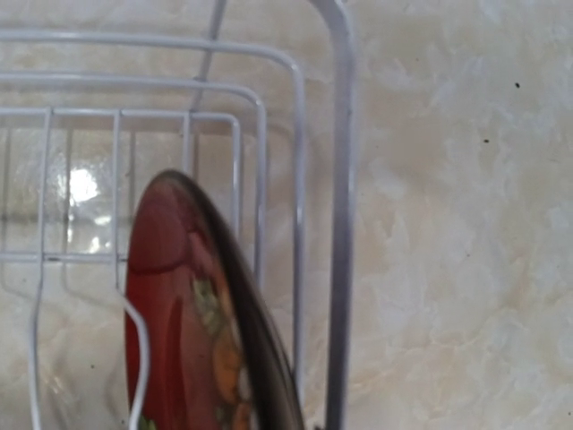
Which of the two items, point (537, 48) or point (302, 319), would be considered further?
point (537, 48)

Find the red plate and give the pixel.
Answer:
(175, 313)

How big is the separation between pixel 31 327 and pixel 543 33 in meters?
0.351

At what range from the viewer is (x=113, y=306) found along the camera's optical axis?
7.97 inches

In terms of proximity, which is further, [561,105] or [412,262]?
[561,105]

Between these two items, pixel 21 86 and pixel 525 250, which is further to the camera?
pixel 525 250

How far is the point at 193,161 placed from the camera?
21.5cm

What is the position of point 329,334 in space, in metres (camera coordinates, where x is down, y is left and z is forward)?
(0.061, -0.024, 0.228)

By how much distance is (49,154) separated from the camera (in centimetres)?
19.8

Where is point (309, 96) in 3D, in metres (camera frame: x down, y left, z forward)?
(-0.061, -0.014, 0.230)

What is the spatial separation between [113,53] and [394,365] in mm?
216

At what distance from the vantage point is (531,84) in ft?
0.875

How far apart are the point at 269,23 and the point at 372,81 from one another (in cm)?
6.2

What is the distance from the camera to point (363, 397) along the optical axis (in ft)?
0.756

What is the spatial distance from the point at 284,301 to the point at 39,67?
165 mm

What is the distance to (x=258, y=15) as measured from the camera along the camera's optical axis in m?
0.225

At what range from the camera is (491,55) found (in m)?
0.260

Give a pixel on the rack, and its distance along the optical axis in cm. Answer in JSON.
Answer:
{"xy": [342, 224], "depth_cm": 23.1}

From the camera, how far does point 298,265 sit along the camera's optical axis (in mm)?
225
